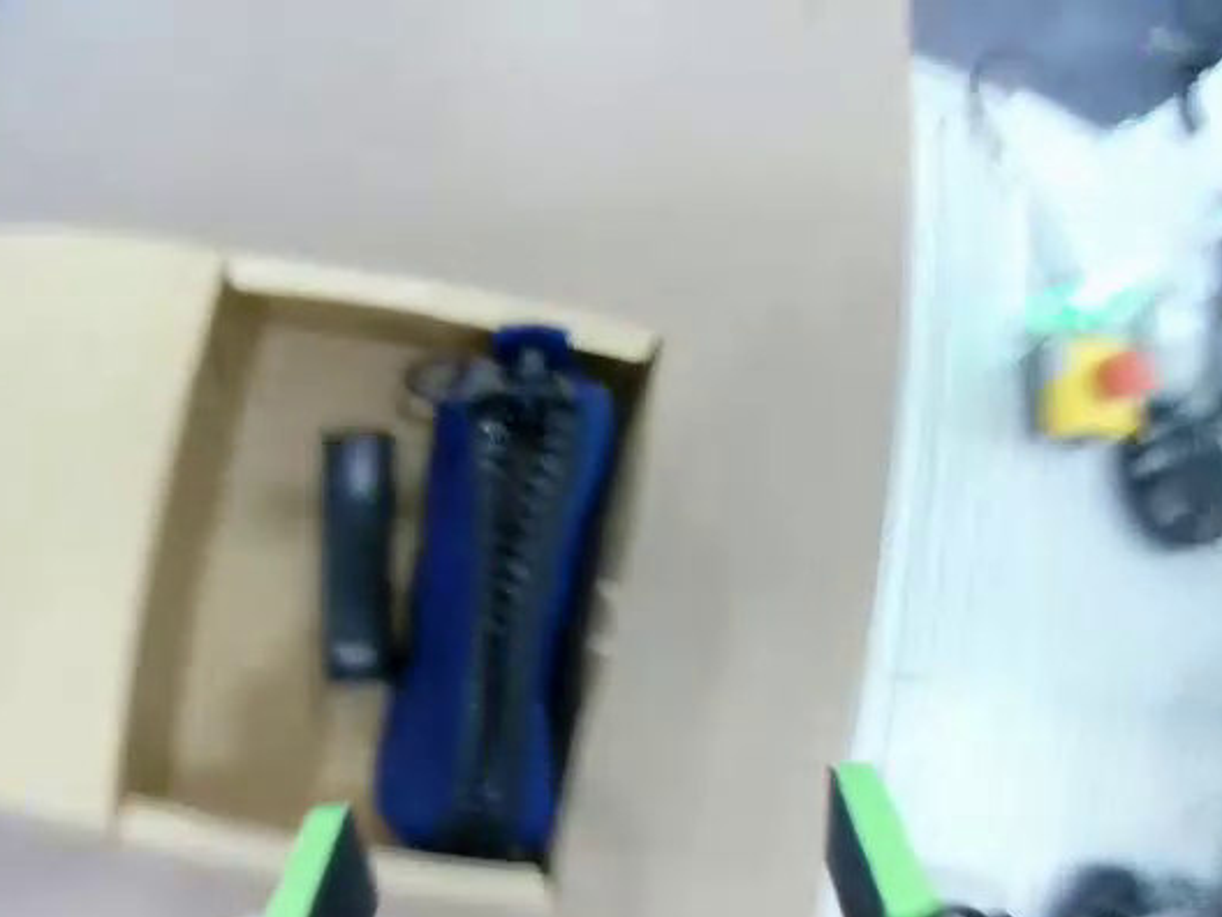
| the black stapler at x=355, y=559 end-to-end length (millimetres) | 108 |
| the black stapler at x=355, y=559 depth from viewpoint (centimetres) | 34.6 |
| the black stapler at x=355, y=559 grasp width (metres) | 0.030 |
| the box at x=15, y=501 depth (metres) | 0.279 |
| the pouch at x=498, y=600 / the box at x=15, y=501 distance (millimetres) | 200 |
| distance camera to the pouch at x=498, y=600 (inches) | 11.6 |
